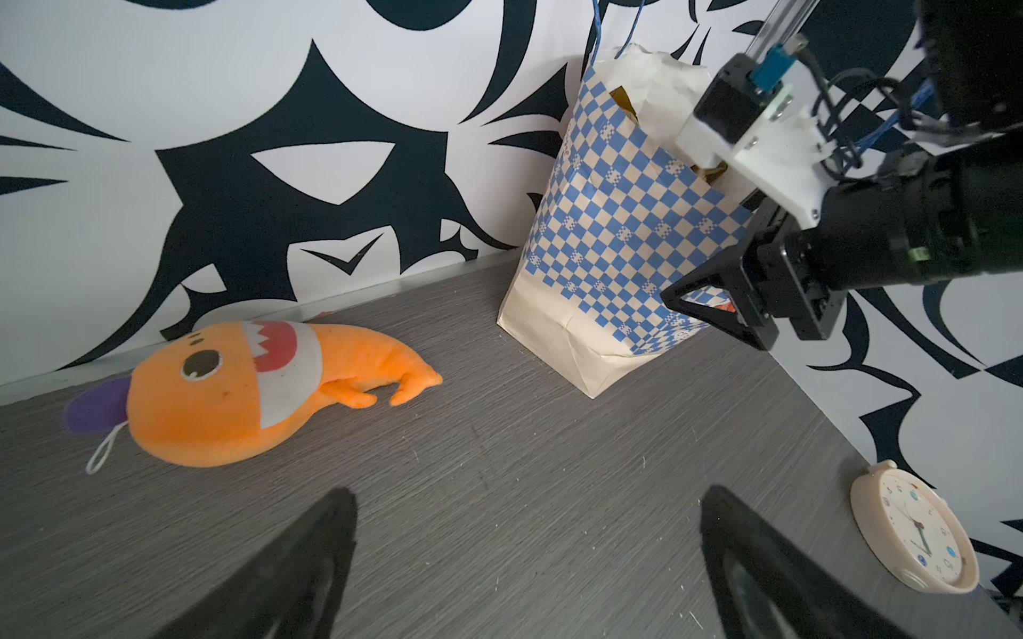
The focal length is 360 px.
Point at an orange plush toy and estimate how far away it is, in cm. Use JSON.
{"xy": [232, 387], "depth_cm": 25.4}
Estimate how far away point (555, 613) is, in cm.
31.5
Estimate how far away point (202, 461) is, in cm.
25.5
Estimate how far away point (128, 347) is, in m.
0.349
